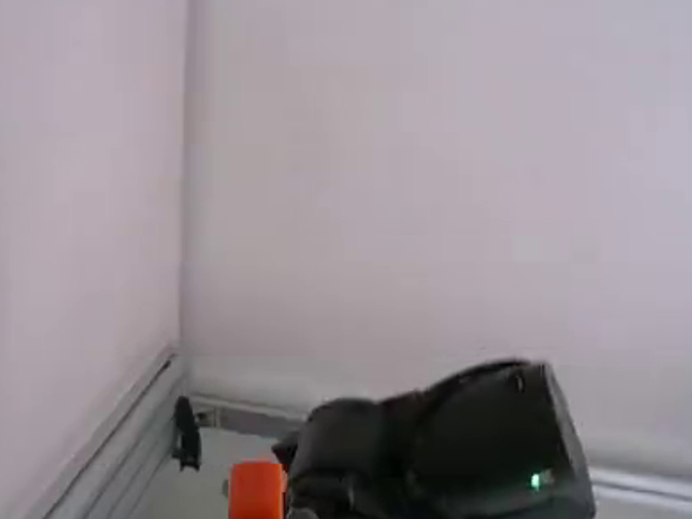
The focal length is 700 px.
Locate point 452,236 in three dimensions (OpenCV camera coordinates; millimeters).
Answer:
(133, -29, 911)

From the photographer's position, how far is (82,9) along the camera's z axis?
579 millimetres

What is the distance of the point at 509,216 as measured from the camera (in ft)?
2.943

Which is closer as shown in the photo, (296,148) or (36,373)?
(36,373)

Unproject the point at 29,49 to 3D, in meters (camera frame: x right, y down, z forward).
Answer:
(-0.235, -0.157, 0.504)

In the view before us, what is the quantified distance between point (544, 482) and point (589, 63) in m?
0.678

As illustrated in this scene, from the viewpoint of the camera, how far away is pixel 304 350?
3.211ft

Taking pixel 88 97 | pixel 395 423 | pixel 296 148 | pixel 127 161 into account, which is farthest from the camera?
pixel 296 148

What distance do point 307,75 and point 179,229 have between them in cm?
26.3

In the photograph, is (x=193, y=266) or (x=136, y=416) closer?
(x=136, y=416)

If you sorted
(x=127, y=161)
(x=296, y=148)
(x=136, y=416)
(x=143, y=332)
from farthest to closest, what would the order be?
(x=296, y=148)
(x=143, y=332)
(x=136, y=416)
(x=127, y=161)

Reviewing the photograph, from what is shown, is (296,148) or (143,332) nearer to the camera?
(143,332)

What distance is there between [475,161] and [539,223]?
0.371 ft

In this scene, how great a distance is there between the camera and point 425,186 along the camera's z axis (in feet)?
2.936

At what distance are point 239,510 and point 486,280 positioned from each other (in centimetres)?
86.9

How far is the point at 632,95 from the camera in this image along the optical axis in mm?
843

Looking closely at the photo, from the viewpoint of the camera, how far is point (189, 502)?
0.907 metres

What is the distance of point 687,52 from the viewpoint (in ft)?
2.704

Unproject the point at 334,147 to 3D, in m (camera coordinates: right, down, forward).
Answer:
(-0.016, -0.141, 0.891)

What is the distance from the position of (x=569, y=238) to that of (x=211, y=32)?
0.512 m

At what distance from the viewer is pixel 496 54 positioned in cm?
84.2

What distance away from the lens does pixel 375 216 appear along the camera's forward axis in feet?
2.992

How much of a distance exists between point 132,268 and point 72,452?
21.6 cm
